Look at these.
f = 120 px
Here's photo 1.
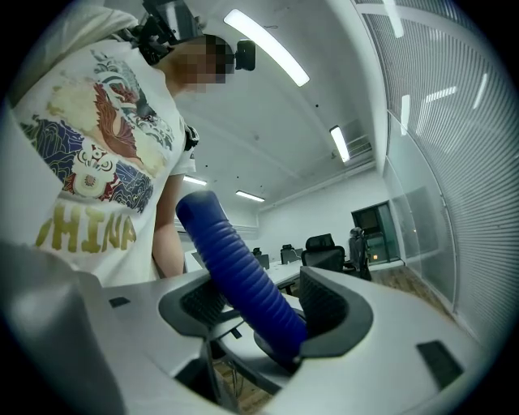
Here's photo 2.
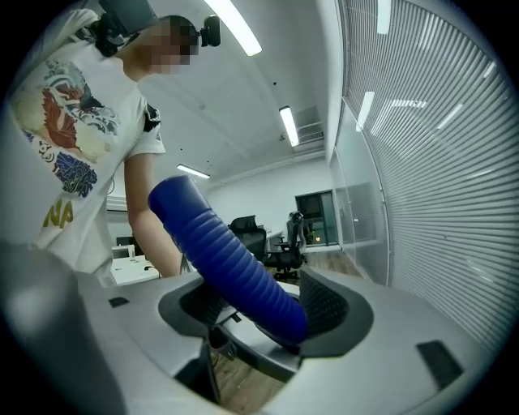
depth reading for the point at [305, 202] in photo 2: 13.2 feet.
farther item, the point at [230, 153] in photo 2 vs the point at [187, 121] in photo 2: The point at [230, 153] in photo 2.
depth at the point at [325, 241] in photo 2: 12.4 feet.
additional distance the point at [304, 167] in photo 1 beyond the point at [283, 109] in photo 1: 5.1 feet.
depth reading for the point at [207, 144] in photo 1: 9.0 feet.
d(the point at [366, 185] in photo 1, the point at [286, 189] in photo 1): 9.3 feet.
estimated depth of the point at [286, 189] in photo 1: 15.6 feet.
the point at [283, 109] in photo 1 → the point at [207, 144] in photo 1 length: 6.5 feet.
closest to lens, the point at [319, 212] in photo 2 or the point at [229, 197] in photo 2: The point at [319, 212] in photo 2.
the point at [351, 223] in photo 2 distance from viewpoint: 7.0 feet.
